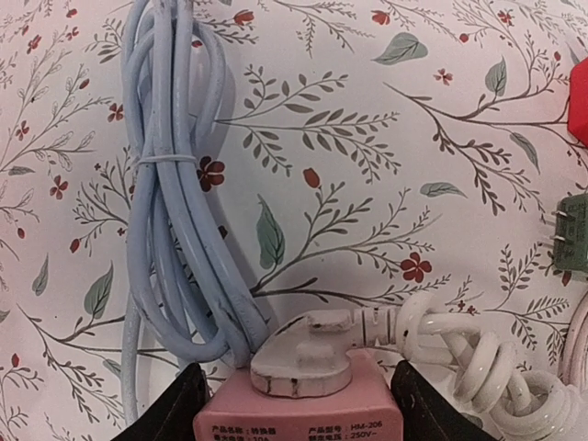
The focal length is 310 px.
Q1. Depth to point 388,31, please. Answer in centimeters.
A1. about 14.8 cm

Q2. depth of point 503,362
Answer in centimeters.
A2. about 8.1 cm

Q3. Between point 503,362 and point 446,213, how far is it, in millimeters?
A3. about 75 mm

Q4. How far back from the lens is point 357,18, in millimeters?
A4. about 149 mm

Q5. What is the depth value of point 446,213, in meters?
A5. about 0.137 m

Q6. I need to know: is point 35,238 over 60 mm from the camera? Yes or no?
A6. yes

